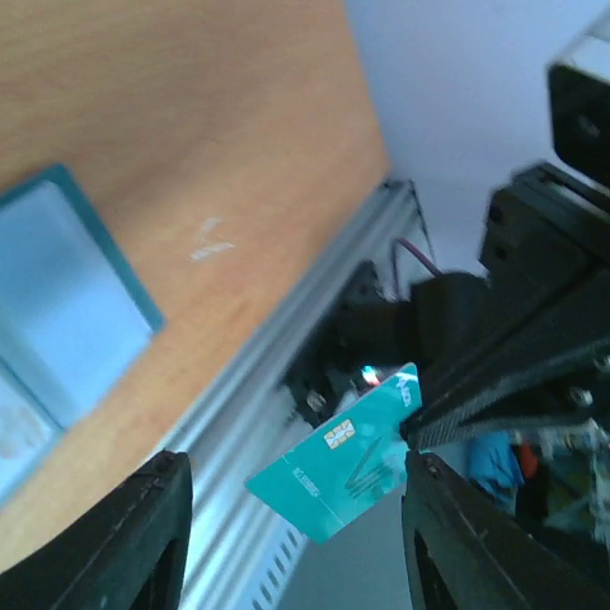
Operator check: the teal card at (341,470) left or right of TCP?
Answer: Right.
How deep is the teal card at (341,470) relative to the fingertips, in the gripper's pointing direction, in millimeters?
Answer: 39 mm.
